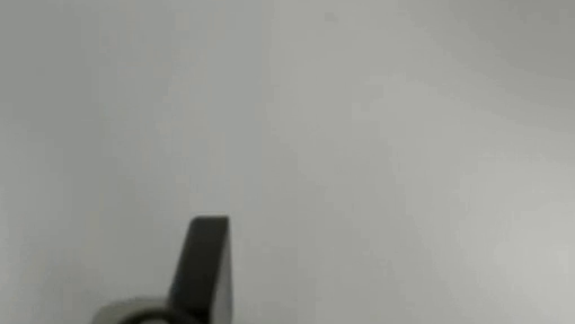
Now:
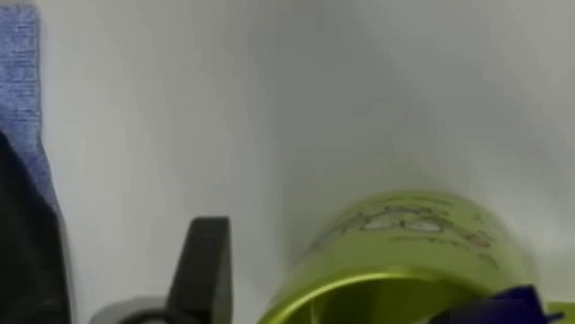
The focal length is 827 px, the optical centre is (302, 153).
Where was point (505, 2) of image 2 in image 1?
hidden
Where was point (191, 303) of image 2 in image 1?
on the gripper
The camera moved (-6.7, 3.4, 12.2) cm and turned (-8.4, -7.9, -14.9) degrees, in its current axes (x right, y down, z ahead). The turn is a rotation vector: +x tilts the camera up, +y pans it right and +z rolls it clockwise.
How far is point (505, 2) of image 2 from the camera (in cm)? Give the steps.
Match in image 1: hidden, so can't triangulate
Depth ≈ 27.2 cm
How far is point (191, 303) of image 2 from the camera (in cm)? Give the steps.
Match in image 1: it moves with the camera, so can't triangulate
Depth ≈ 12.6 cm
